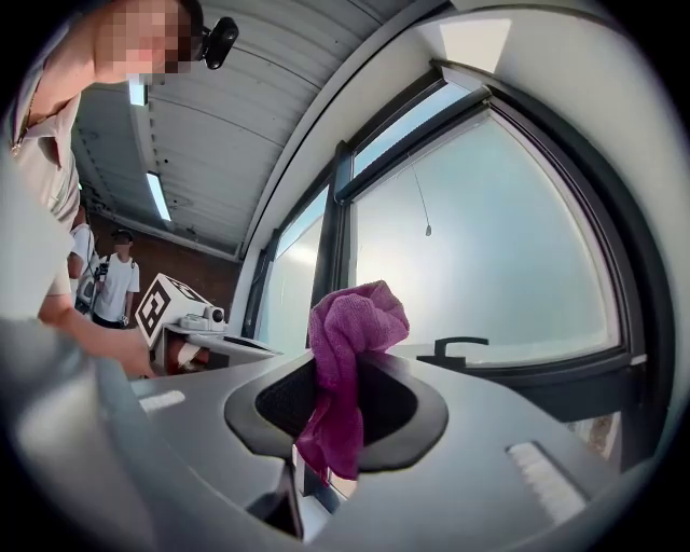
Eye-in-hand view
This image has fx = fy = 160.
Is the distance from the camera to the point at (214, 322) smaller than the distance from the camera to the point at (307, 198)? Answer: Yes
Which one is farther, camera-wise: the point at (481, 374) or the point at (322, 130)? Answer: The point at (322, 130) is the farther one.
What is the depth value of the point at (276, 303), in m? Answer: Somewhere near 1.674 metres.
As seen in the photo, which lies farther from the camera: the point at (447, 357) or the point at (403, 162)? Answer: The more distant is the point at (403, 162).
